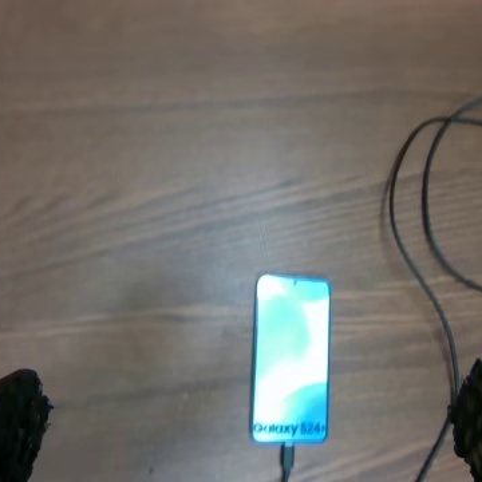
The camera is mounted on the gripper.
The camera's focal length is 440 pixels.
Tell me how to nudge the arm so it's aiming right at the phone at (289,421). A rough figure will do.
Move the gripper 3 cm to the right and 27 cm down.
How far ahead, along the approach direction, is the phone at (289,421) from the gripper fingers? A rough figure will do.
23 cm or so.
